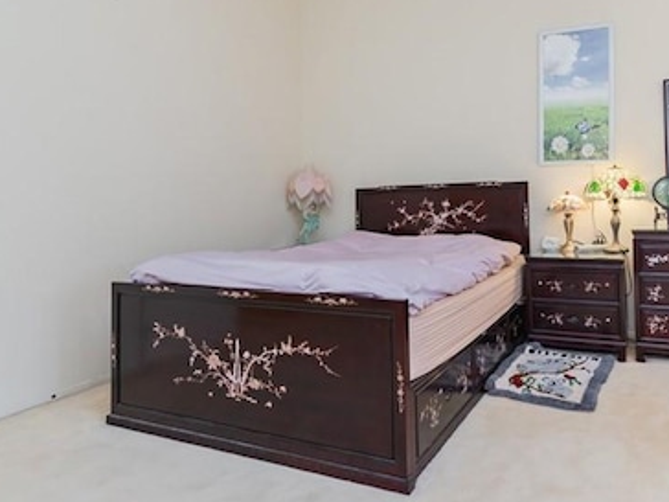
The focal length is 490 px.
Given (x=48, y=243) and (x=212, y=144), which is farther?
(x=212, y=144)

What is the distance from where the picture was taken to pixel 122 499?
1929 mm

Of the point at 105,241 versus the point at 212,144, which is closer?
the point at 105,241

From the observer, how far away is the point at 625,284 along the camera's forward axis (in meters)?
3.03

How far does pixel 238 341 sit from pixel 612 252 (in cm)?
260

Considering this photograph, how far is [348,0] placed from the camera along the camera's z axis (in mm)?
4462

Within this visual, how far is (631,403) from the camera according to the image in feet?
7.51

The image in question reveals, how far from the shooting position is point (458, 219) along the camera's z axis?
155 inches

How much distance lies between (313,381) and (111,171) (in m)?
1.98

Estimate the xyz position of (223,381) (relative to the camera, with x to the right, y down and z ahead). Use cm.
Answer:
(-44, 54, 225)

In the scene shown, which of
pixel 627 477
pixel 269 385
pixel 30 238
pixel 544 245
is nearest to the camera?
pixel 627 477

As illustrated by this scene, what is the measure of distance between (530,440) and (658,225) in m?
2.11

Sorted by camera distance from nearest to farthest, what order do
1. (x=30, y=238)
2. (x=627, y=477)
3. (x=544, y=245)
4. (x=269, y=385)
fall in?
(x=627, y=477)
(x=269, y=385)
(x=30, y=238)
(x=544, y=245)

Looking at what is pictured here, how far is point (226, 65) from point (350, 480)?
322 cm

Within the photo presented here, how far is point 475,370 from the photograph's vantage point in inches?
97.5

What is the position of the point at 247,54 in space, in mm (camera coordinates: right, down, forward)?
(-672, -1620, 4156)

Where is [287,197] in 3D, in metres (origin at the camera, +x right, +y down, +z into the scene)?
(-0.38, -0.50, 4.70)

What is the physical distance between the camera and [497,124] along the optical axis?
383 cm

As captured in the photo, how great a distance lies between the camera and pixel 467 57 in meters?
3.92

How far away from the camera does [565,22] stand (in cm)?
346

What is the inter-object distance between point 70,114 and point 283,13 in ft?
7.49

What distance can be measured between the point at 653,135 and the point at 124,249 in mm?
3646
